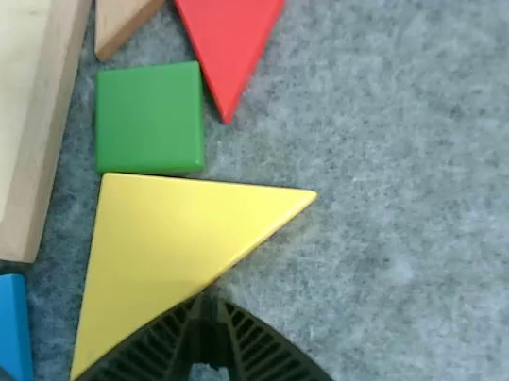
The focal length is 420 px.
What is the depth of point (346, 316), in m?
0.134
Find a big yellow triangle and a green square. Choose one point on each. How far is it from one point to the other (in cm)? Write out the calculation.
Big yellow triangle: at (172, 250), depth ~ 12.9 cm
Green square: at (150, 117), depth ~ 13.9 cm
Difference across the image ~ 4.4 cm
Depth difference = 13.9 - 12.9 = 1.0 cm
Distance = sqrt(difference across the image**2 + depth difference**2) = sqrt(4.4**2 + 1.0**2) = 4.5 cm
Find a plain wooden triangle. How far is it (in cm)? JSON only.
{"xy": [118, 21], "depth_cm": 14.6}
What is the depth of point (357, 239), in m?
0.137
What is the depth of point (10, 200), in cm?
14.0
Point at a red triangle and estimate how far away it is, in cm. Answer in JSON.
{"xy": [228, 42], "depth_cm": 14.1}
